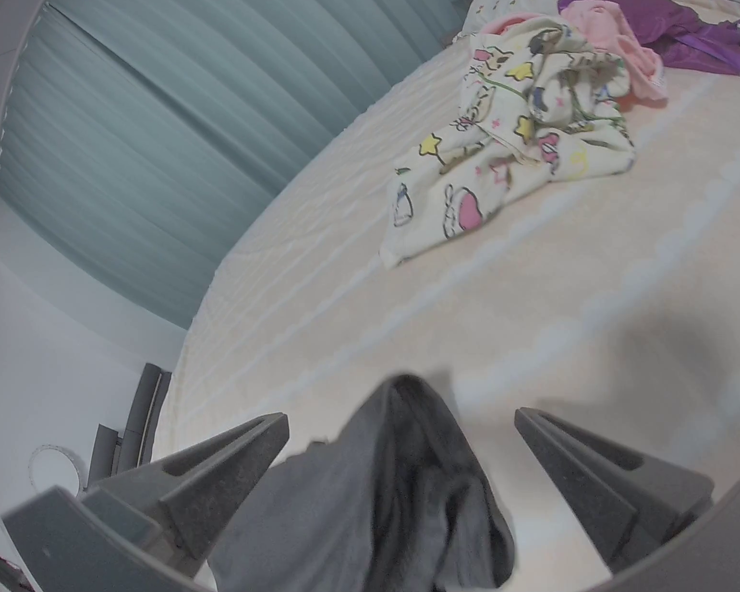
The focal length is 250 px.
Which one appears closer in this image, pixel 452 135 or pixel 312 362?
pixel 452 135

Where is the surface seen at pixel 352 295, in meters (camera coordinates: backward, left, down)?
(-0.247, 0.017, 0.000)

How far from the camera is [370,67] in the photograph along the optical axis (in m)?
0.991

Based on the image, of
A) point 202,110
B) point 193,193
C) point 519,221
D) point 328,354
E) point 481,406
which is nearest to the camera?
point 481,406

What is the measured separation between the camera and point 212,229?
1523 millimetres

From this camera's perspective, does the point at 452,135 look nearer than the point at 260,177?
Yes

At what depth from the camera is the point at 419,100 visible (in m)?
0.472

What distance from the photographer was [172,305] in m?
1.923

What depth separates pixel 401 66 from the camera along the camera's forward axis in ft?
3.262

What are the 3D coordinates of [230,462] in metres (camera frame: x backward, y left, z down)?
(-0.059, 0.041, 0.047)

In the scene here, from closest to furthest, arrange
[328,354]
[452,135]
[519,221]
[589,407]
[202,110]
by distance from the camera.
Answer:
[589,407] < [519,221] < [452,135] < [328,354] < [202,110]

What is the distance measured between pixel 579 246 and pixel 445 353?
0.344ft

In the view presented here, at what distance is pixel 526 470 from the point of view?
0.283ft

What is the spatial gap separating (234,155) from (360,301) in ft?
4.893

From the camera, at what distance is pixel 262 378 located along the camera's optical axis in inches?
11.70

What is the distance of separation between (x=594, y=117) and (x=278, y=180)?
1.547 m

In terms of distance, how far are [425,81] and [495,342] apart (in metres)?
0.768

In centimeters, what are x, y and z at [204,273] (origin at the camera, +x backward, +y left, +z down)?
(-176.6, 129.4, -16.6)

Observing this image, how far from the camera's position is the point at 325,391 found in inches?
8.15

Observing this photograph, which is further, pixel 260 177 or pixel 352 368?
pixel 260 177

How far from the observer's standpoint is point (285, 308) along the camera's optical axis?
0.347 metres

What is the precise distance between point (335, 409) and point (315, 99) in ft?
4.753

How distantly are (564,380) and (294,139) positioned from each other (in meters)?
1.530
